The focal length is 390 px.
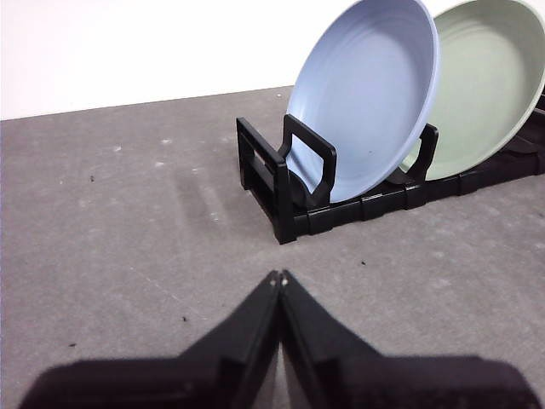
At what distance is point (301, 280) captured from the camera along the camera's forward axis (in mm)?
300

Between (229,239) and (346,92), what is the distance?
191mm

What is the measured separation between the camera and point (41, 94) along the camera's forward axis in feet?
2.089

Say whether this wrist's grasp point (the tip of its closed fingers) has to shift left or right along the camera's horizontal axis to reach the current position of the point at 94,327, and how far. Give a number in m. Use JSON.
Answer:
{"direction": "left", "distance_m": 0.126}

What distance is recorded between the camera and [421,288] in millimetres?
290

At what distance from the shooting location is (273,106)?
661 millimetres

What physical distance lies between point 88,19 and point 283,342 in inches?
26.23

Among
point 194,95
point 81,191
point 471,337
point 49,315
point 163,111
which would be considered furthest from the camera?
point 194,95

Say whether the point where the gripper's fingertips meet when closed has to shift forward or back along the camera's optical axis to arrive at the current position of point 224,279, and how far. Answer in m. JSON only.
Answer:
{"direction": "forward", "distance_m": 0.171}

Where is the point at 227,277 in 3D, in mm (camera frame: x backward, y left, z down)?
(-305, 40, 57)

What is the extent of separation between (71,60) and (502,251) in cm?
66.3

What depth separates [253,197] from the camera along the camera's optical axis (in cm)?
40.8

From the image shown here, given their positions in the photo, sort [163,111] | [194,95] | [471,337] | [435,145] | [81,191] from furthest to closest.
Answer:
1. [194,95]
2. [163,111]
3. [81,191]
4. [435,145]
5. [471,337]

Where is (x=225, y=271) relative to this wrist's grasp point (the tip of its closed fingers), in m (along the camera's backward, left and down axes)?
(-0.178, 0.043, 0.027)

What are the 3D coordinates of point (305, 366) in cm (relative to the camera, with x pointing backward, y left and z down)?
(-8.2, -0.6, 3.4)

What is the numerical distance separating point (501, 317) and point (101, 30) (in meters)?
0.666

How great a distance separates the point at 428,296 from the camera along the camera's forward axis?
0.927 ft

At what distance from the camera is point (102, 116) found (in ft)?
2.073

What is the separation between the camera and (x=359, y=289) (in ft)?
0.956

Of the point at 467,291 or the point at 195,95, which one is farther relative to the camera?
the point at 195,95

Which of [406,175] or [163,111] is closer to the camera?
[406,175]

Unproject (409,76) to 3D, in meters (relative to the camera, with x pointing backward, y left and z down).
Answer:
(-0.328, -0.110, -0.109)

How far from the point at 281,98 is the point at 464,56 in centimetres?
34.4

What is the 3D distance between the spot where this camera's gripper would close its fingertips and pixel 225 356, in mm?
55

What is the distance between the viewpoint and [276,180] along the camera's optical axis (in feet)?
1.031

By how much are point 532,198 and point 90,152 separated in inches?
20.47

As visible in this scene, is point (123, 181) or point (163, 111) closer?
point (123, 181)
